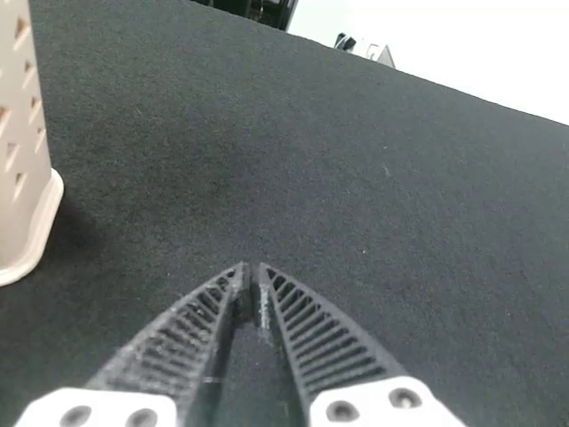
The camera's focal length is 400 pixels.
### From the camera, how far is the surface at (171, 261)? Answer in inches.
8.4 inches.

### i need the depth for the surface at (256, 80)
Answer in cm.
34.6 centimetres.

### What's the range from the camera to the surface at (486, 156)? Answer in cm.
38.5 centimetres.

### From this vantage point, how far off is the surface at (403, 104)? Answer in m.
0.401 metres.

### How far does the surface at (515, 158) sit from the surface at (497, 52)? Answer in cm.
106.7 centimetres.

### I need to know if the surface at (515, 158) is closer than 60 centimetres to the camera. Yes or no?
Yes.

